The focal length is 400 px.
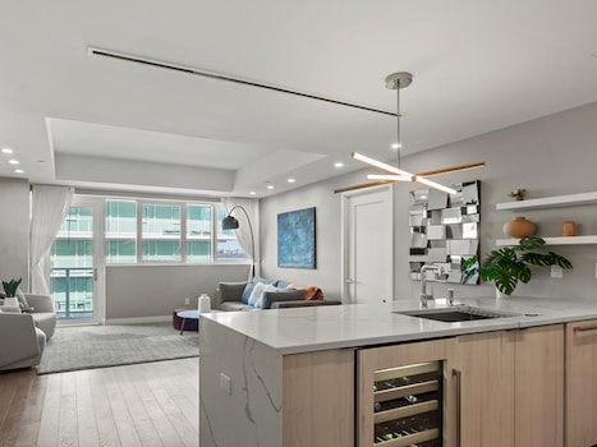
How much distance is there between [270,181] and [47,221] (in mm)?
3763

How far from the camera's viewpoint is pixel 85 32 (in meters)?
1.98

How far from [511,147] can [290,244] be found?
3998 mm

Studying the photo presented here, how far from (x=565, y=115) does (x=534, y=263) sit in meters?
1.20

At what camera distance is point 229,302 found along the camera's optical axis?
7011mm

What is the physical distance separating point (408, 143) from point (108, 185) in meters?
4.83

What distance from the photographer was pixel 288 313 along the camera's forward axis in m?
2.38

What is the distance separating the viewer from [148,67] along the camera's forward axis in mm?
2395

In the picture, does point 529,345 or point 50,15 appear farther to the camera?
point 529,345

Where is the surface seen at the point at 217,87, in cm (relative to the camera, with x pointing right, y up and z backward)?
(-56, 93, -274)

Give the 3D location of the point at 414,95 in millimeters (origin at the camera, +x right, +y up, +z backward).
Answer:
(810, 910, -3000)

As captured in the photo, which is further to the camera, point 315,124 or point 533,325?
point 315,124

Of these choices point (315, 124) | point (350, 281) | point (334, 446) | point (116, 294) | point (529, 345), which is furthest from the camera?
point (116, 294)

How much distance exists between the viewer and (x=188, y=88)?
108 inches

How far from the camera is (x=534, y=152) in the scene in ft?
12.0

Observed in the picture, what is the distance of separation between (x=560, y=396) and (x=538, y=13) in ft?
6.85

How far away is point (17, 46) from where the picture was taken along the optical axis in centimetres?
207

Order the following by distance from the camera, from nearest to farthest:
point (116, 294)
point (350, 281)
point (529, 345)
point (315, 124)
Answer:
point (529, 345) < point (315, 124) < point (350, 281) < point (116, 294)

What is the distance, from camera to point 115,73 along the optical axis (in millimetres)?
2457

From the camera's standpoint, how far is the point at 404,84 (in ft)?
9.06

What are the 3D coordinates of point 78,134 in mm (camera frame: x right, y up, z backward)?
(-2861, 1154, -4963)

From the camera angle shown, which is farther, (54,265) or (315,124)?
(54,265)

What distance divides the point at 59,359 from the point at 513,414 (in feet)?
15.1
